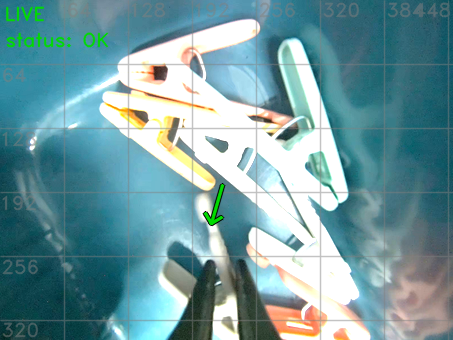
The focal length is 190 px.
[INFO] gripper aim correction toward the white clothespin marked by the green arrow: 1 cm left; 2 cm up.
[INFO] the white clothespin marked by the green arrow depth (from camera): 10 cm.
